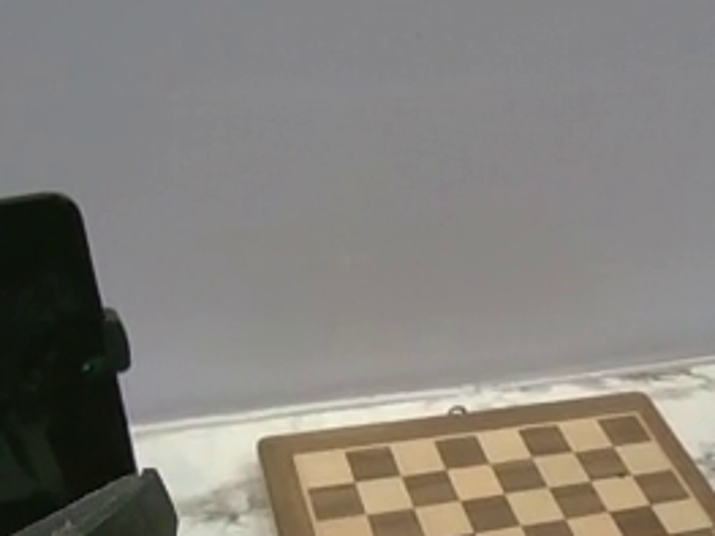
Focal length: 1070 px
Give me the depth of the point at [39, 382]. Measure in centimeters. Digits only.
47.3
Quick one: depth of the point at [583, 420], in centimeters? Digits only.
74.4
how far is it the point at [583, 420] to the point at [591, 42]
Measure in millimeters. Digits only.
260
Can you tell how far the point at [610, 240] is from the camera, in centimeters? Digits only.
78.1
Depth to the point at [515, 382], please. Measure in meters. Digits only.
0.825
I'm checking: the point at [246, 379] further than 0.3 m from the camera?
yes
